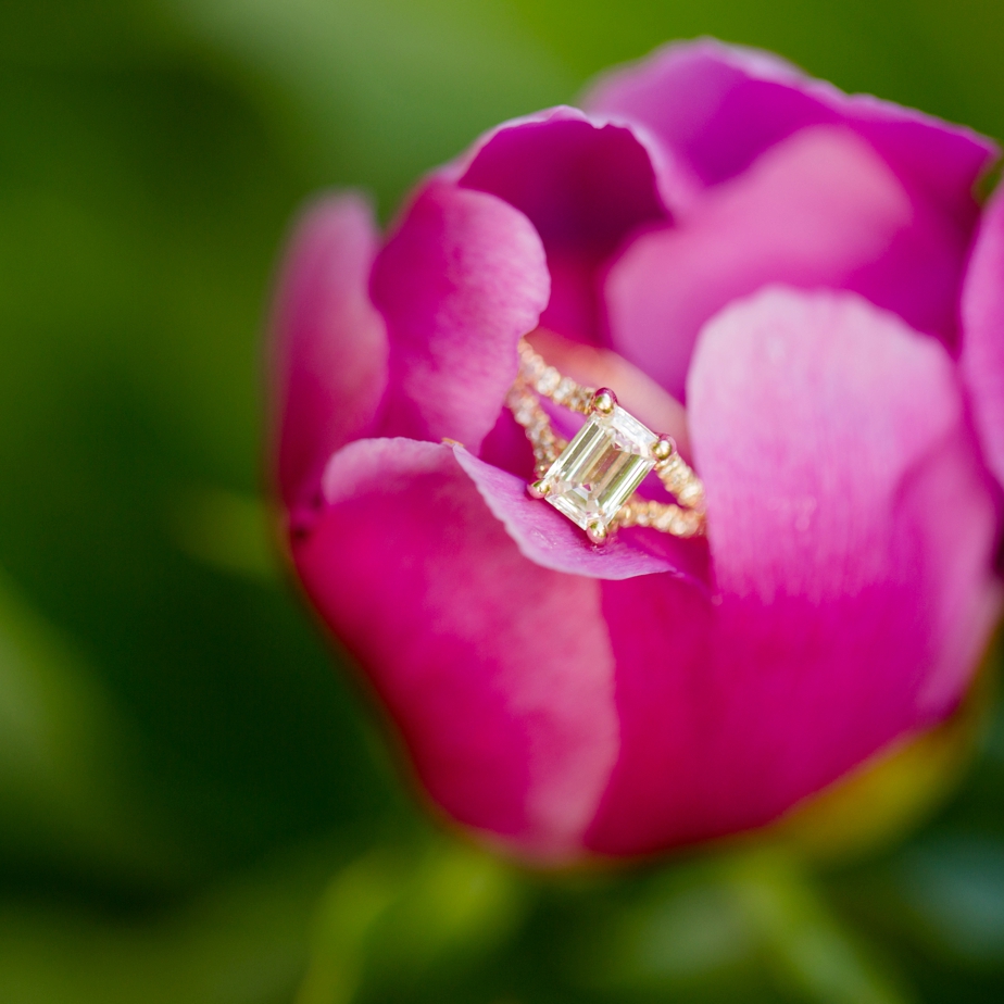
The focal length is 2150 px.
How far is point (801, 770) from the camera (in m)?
0.161
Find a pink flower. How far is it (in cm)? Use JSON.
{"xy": [761, 385], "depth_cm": 14.8}
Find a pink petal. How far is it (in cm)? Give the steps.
Position in the image: (803, 574)
Edge pixels: (704, 837), (892, 316)
Apparent size = sqrt((892 - 704)^2 + (837 - 316)^2) = 554 px
Actual size: about 3.9 cm
Distance = focal length * actual size / apparent size = 2150 * 3.9 / 554 = 15.1 cm
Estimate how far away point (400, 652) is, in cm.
15.8
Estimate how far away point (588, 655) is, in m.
0.153
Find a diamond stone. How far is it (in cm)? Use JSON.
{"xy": [600, 469], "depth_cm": 14.9}
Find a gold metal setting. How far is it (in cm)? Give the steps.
Position in the image: (601, 459)
Edge pixels: (512, 385), (698, 535)
Apparent size = sqrt((698 - 512)^2 + (535 - 385)^2) = 239 px
Actual size: about 1.7 cm
Distance = focal length * actual size / apparent size = 2150 * 1.7 / 239 = 15.3 cm
